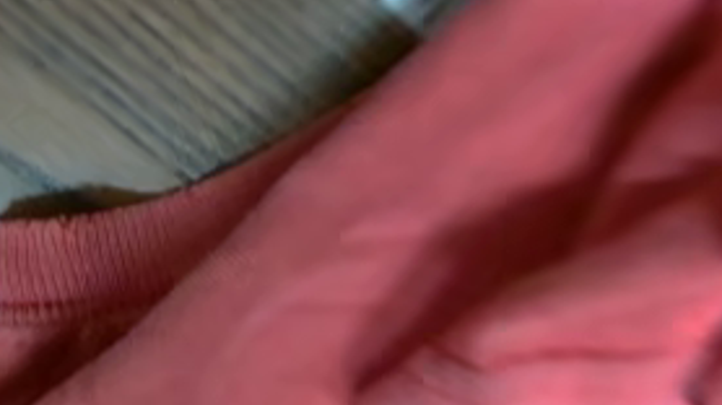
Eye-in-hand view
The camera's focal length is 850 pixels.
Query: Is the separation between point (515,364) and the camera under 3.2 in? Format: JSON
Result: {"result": false}
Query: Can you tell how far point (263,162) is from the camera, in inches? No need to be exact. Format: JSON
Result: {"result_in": 5}
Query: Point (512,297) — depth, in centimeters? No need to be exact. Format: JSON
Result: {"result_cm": 13}
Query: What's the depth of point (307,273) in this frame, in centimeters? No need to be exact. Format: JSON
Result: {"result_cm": 14}
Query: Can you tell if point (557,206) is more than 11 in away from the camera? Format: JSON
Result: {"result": false}
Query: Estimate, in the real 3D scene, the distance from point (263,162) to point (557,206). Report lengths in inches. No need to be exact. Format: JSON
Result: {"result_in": 2}
